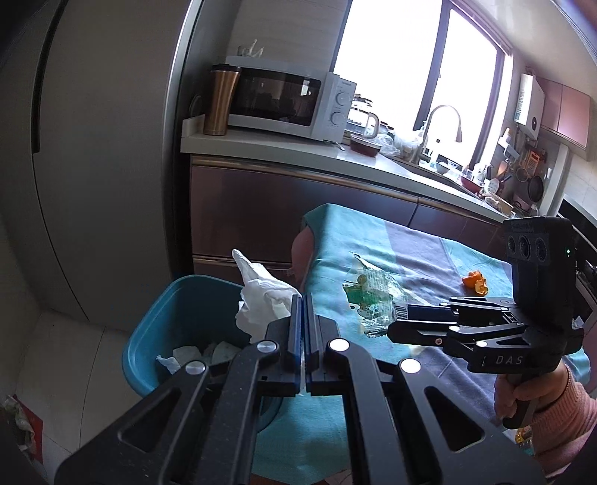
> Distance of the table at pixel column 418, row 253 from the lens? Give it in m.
0.426 m
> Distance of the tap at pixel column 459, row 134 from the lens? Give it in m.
0.867 m
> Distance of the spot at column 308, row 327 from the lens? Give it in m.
0.093 m
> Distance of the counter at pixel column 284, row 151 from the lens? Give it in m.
0.554 m
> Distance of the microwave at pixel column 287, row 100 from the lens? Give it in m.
0.636 m
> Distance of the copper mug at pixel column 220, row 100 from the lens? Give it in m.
0.494 m
